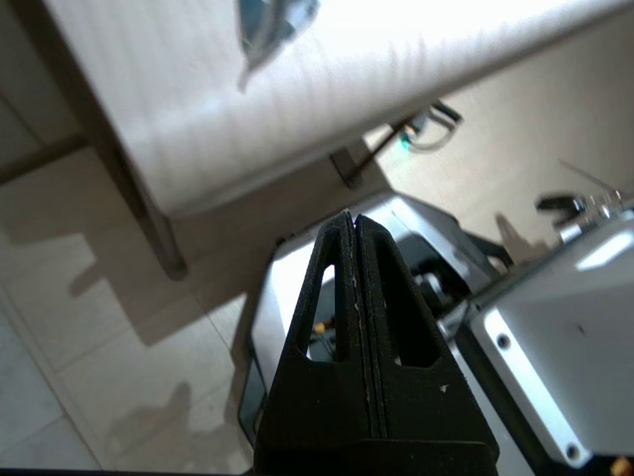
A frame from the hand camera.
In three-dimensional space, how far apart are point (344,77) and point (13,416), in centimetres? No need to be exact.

Around 92 centimeters

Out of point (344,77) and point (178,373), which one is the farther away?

Point (178,373)

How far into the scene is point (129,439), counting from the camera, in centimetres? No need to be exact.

Around 85 centimeters

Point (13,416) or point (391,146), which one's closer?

Point (13,416)

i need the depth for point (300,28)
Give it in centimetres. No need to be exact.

Around 23 centimeters

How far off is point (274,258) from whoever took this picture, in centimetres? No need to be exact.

Around 73 centimeters

